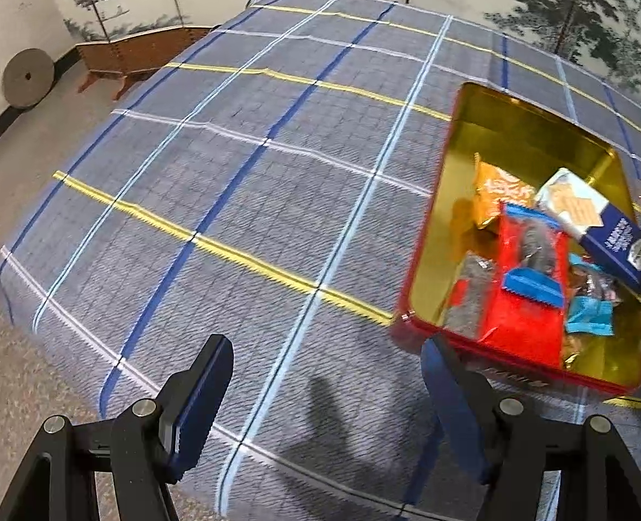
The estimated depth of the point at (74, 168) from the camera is 29.1cm.
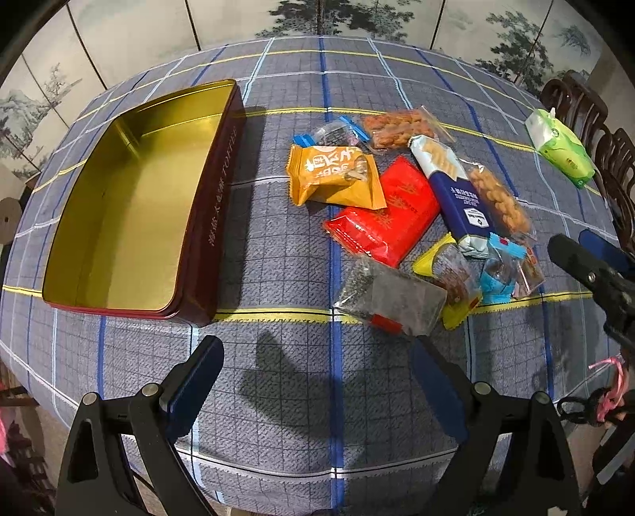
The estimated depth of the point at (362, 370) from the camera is 14.4cm.
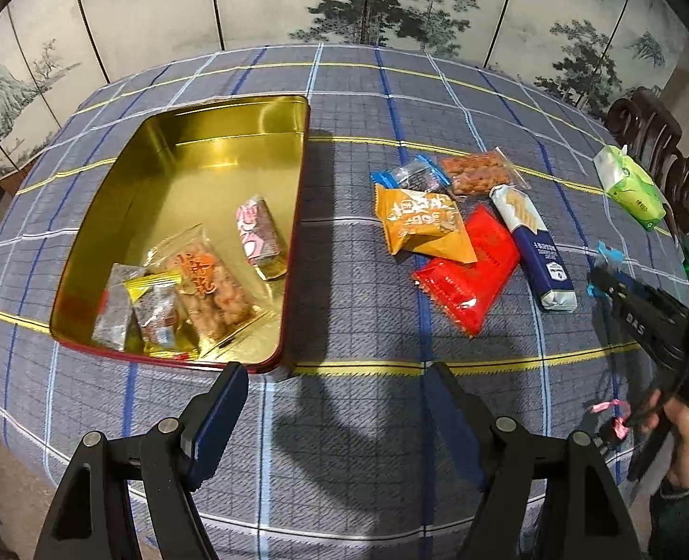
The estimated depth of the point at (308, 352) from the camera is 17.6cm.
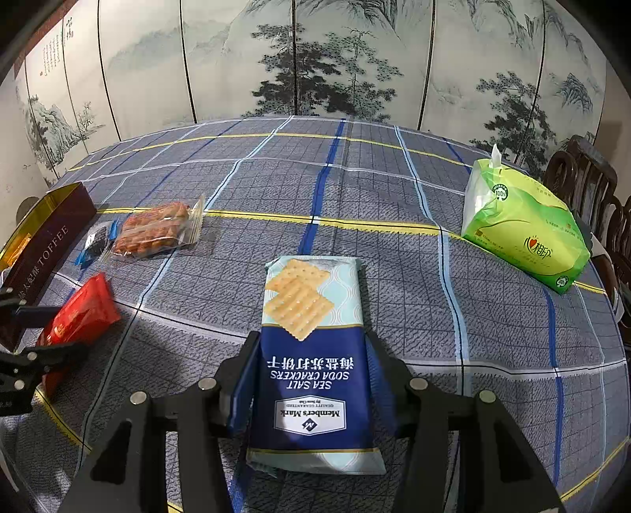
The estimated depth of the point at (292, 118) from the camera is 41.1cm.
